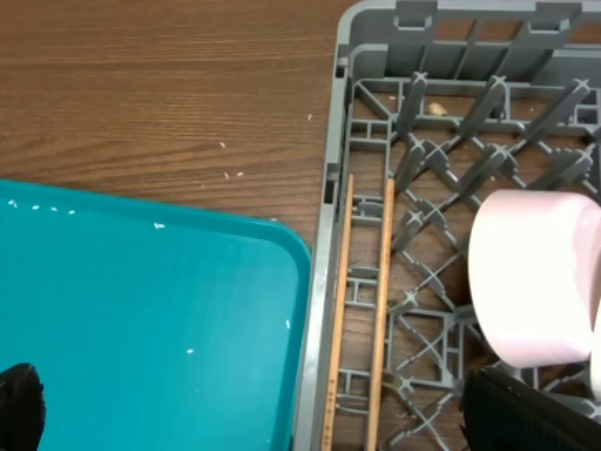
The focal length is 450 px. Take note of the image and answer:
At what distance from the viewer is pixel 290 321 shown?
1.228ft

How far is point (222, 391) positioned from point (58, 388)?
146mm

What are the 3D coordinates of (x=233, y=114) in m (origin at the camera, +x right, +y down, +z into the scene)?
(-0.067, -0.109, 0.436)

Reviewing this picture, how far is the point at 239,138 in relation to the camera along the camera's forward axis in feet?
1.41

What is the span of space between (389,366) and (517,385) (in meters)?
0.28

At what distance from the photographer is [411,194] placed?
38.8 cm

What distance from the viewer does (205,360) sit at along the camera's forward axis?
1.209 ft

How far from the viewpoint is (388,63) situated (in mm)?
397

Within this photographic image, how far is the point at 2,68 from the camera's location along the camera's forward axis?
0.47 metres

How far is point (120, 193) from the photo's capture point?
0.42 metres

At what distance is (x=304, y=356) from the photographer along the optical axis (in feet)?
0.89

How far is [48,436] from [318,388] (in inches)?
10.01

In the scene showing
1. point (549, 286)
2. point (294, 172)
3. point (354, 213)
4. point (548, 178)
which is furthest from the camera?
point (294, 172)

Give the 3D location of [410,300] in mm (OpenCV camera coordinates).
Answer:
(84, 58, 356)

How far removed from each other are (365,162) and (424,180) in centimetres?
5.3

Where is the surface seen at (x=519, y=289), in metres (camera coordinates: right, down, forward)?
(0.122, 0.036, 0.265)

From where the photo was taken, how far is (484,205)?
295 mm

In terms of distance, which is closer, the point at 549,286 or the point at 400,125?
the point at 549,286

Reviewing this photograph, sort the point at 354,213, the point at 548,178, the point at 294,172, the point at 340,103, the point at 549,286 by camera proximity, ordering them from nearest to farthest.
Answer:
the point at 549,286
the point at 340,103
the point at 548,178
the point at 354,213
the point at 294,172

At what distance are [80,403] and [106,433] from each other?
0.04m

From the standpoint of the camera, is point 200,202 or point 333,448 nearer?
point 333,448

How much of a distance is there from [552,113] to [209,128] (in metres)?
0.29
